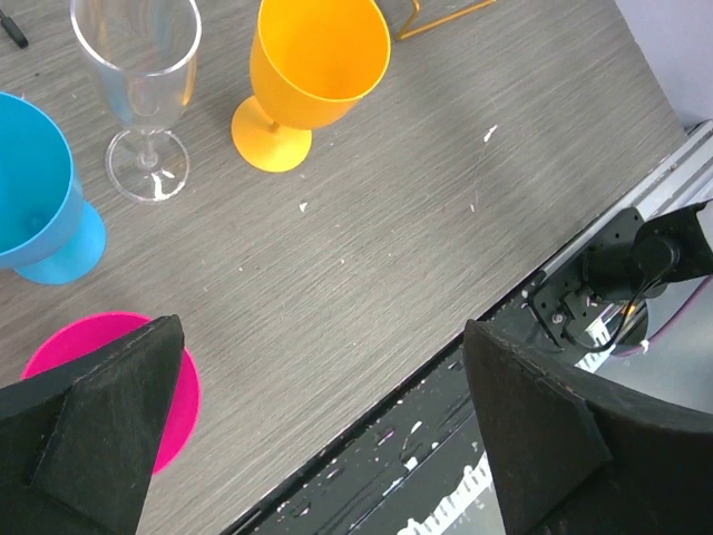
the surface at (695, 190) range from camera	648 millimetres.
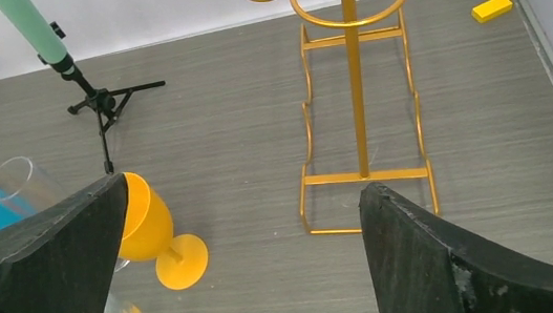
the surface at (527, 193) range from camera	538 millimetres.
